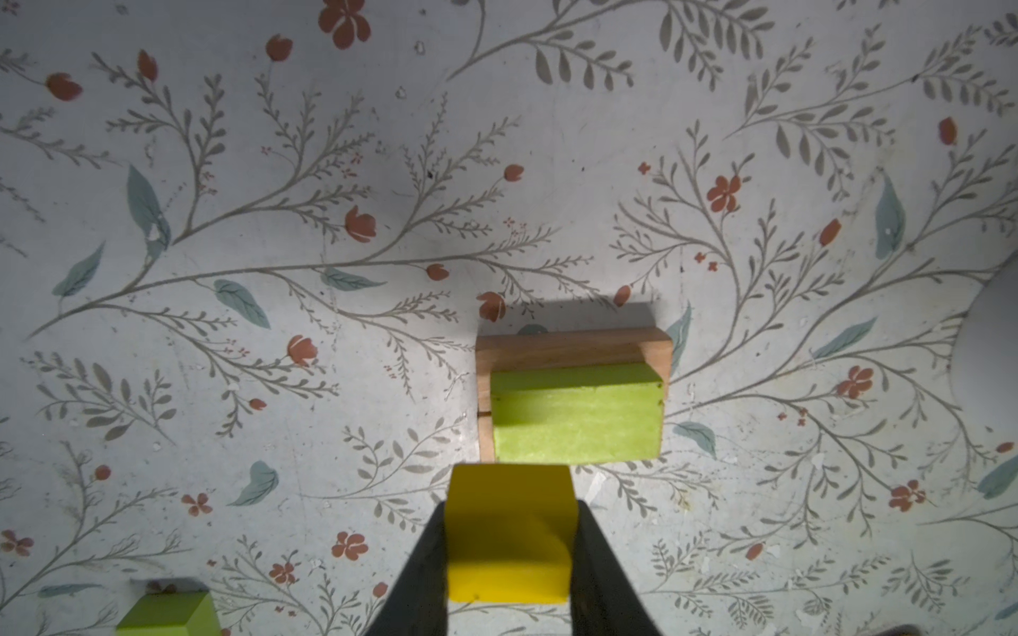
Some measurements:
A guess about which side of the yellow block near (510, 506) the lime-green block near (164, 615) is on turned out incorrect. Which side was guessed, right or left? right
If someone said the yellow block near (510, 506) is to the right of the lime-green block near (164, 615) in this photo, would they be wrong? no
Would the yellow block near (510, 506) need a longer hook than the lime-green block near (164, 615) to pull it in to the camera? no
